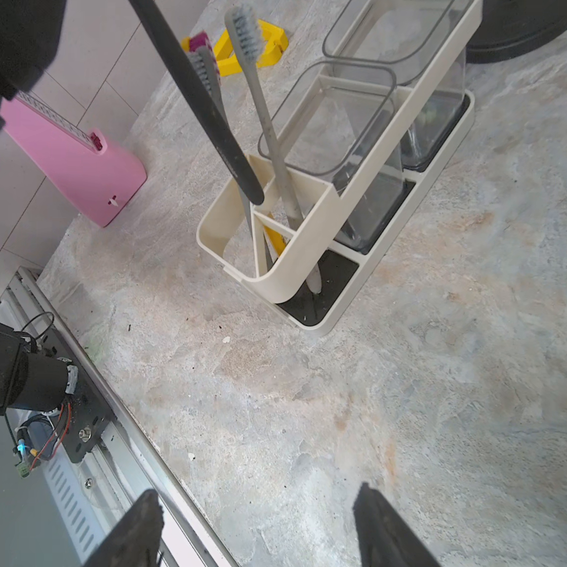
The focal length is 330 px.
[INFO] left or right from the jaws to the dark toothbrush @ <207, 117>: Left.
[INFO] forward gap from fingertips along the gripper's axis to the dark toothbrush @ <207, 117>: 12.7 centimetres.
